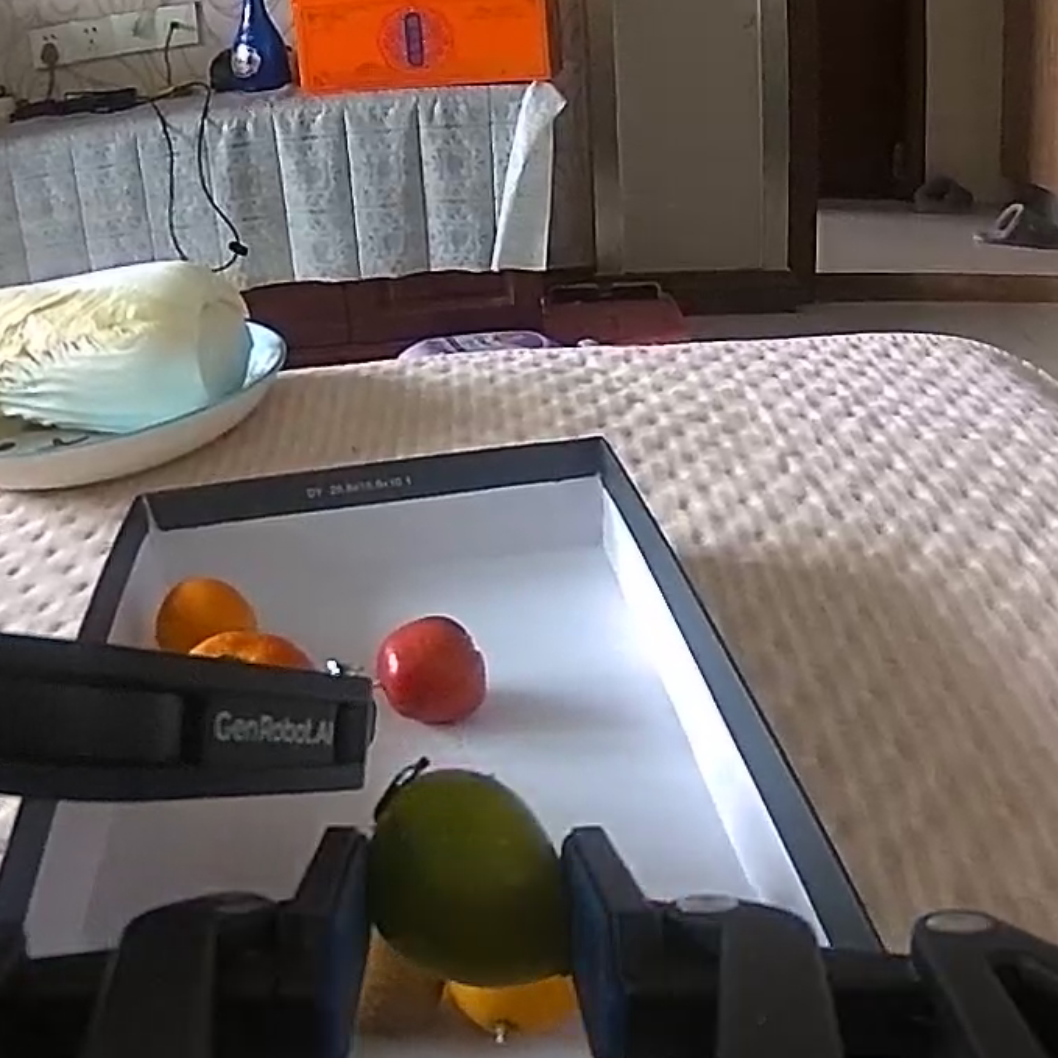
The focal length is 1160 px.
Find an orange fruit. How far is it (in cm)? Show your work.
Pixel: (201, 608)
Edges: (155, 626), (243, 596)
Apparent size = √((243 − 155)² + (626 − 596)²) = 93 px
Actual size ≈ 3.0 cm
Distance from the camera = focal length × actual size ÷ apparent size = 1160 × 3.0 ÷ 93 = 37.4 cm
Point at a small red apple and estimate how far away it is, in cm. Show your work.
Pixel: (426, 664)
Edges: (402, 625), (459, 720)
Apparent size = √((459 − 402)² + (720 − 625)²) = 111 px
Actual size ≈ 3.1 cm
Distance from the camera = focal length × actual size ÷ apparent size = 1160 × 3.1 ÷ 111 = 32.4 cm
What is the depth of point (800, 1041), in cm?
7.2
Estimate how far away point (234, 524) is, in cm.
41.6
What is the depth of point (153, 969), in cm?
8.0
